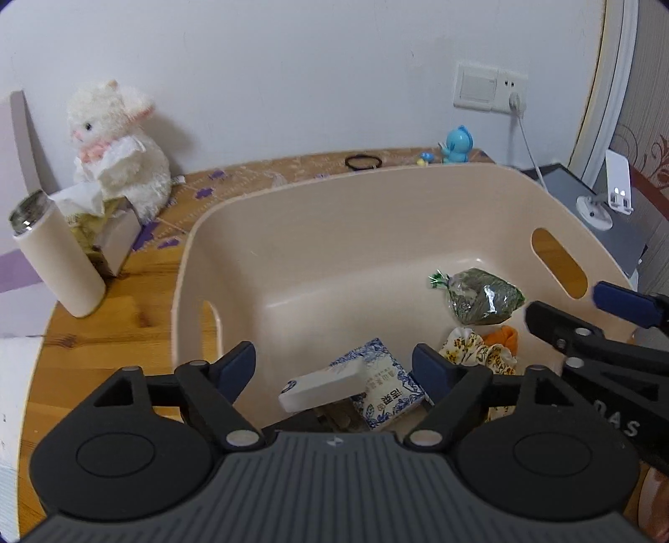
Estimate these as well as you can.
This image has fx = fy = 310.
front-most of the surface at (536, 318), the surface at (206, 282)	The surface at (536, 318)
lens-to-surface at (370, 372) distance	22.2 cm
the surface at (325, 181) depth from viewpoint	22.7 cm
nearer to lens (the surface at (421, 54) / the surface at (218, 274))	The surface at (218, 274)
camera range to the surface at (212, 111)	42.2 cm
the surface at (218, 274) / the surface at (536, 318) distance	21.3 cm
spatial distance the surface at (206, 282) to the surface at (421, 54)	47.4 cm
